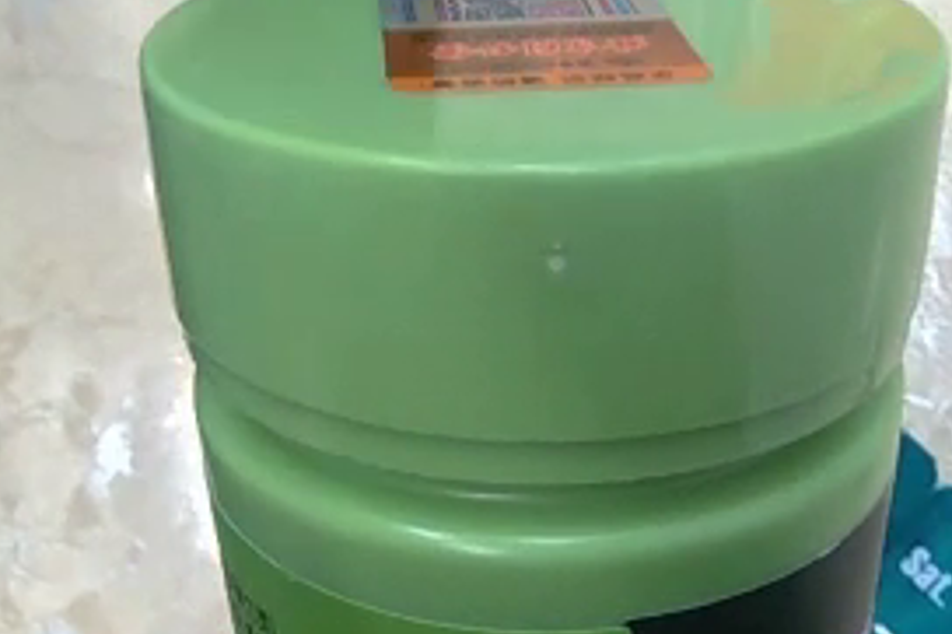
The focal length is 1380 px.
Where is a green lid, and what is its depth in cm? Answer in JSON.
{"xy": [442, 236], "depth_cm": 6.7}
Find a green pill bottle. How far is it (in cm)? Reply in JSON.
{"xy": [551, 218], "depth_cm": 6.6}
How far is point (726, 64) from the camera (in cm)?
7.7
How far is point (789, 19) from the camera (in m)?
0.085
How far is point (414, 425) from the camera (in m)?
0.073
